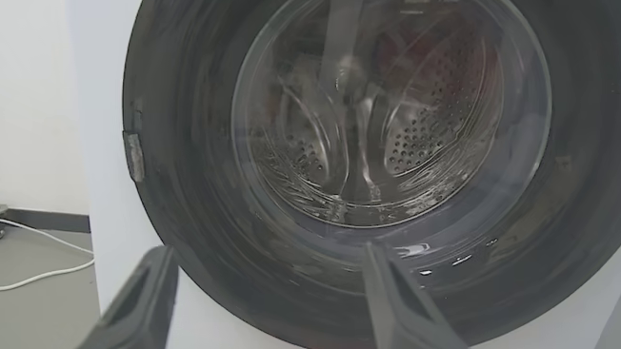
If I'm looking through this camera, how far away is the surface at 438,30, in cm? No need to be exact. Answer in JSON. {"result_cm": 45}
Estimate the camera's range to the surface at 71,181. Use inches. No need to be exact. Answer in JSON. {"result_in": 43}
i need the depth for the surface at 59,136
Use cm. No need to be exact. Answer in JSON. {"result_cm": 107}
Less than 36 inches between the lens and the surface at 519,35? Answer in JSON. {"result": true}
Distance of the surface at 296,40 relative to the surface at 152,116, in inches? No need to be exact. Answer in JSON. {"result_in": 6}
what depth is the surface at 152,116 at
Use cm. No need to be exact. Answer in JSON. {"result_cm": 43}
